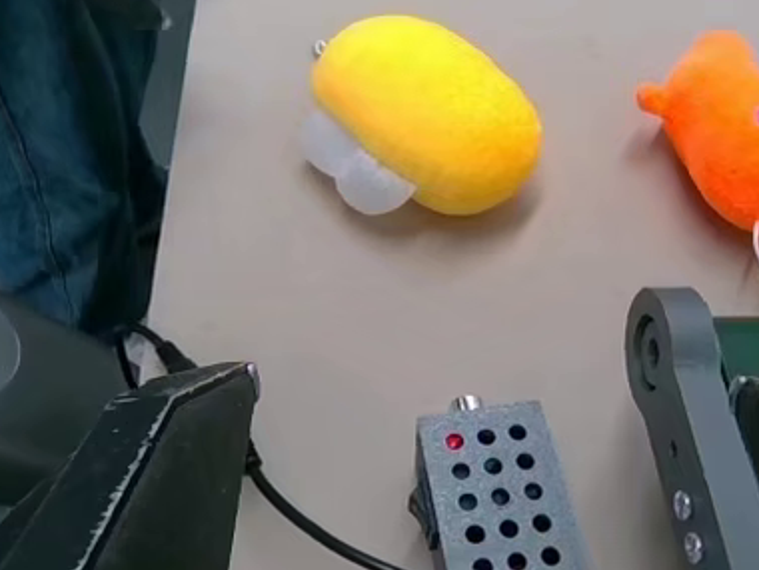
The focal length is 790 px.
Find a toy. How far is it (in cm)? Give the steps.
Pixel: (418, 111)
Edges: (315, 113), (538, 118)
Size in pixels = sqrt((538 - 315)^2 + (118 - 113)^2) = 223 px
True size ≈ 8.7 cm
Distance from the camera = focal length * true size / size in pixels = 790 * 8.7 / 223 = 30.8 cm
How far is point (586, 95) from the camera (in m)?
0.363
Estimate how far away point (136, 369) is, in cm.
27.7
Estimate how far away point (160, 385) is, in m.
0.082
